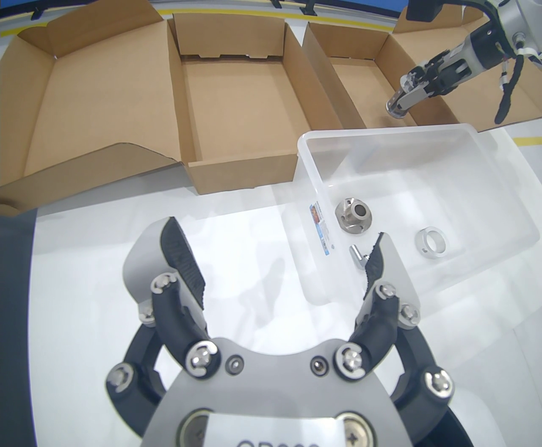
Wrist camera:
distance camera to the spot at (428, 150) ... 12.4 inches
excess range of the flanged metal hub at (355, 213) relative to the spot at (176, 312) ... 8.3 inches
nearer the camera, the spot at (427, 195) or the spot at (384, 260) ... the spot at (384, 260)
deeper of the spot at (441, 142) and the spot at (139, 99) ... the spot at (441, 142)
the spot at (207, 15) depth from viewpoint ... 12.8 inches
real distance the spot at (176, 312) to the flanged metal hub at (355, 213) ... 10.7 inches
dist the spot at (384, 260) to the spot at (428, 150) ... 13.1 inches
